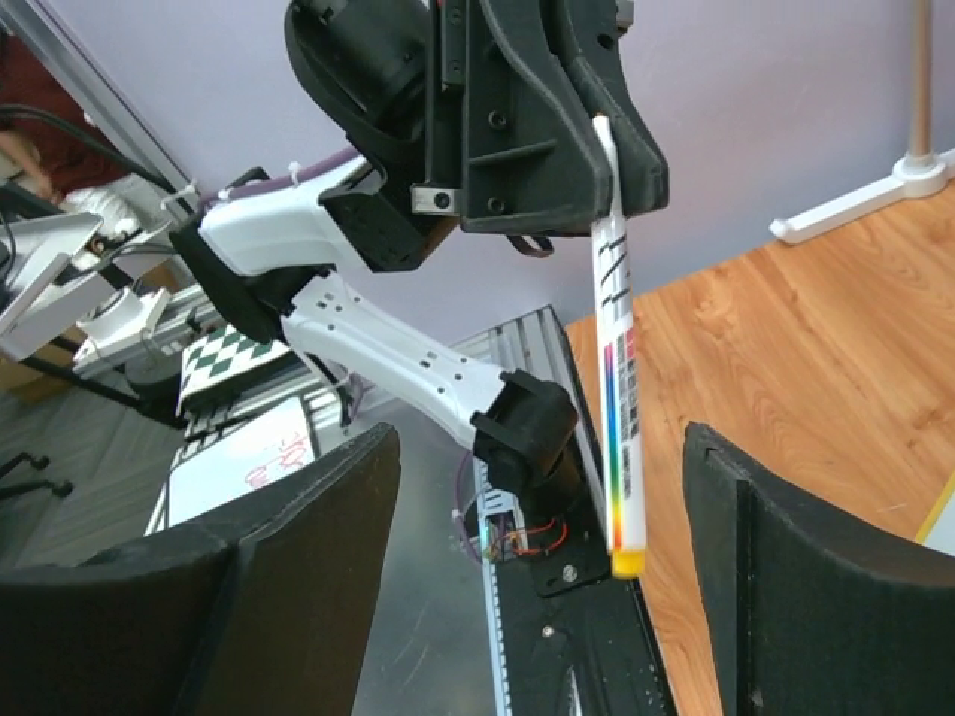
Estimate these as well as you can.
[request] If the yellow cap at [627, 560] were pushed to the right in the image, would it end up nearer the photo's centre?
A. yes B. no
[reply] B
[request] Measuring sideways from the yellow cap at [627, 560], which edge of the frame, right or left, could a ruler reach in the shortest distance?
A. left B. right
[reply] B
